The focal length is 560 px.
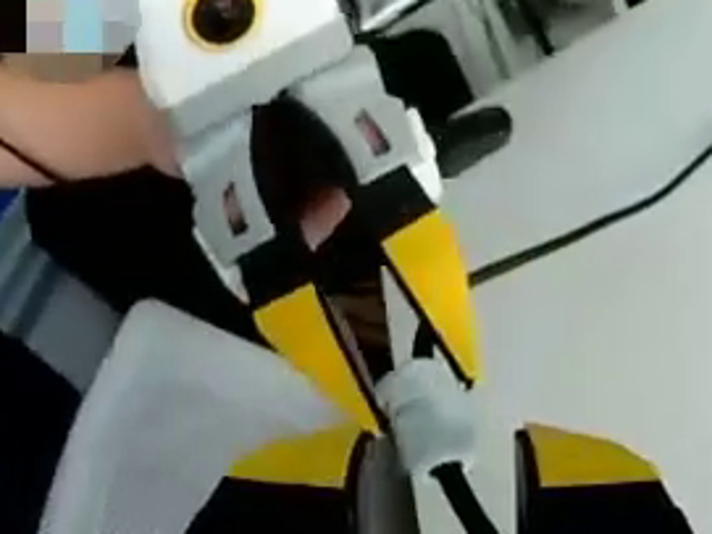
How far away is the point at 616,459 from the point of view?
0.289ft

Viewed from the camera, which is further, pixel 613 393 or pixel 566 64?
pixel 566 64

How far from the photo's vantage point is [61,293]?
1.594m

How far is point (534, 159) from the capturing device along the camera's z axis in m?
0.461

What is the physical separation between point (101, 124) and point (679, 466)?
368mm

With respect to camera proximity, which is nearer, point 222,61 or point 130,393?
point 222,61

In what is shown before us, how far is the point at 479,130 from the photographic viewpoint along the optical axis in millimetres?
500

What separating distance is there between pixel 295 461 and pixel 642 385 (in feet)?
0.784

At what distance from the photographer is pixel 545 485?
8.5 centimetres

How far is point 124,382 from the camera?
33.0 cm

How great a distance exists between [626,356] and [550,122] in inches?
10.69

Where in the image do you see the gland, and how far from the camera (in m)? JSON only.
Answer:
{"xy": [426, 422], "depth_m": 0.133}

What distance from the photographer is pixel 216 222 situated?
0.187m

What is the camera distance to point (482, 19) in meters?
1.839

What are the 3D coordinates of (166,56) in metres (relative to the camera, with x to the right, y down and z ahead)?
(-0.066, -0.068, 0.172)

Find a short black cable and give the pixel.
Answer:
(474, 522)

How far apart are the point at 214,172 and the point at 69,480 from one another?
8.52 inches

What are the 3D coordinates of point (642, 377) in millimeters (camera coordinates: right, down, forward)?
(153, 67, 274)

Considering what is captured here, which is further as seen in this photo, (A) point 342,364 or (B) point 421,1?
(B) point 421,1
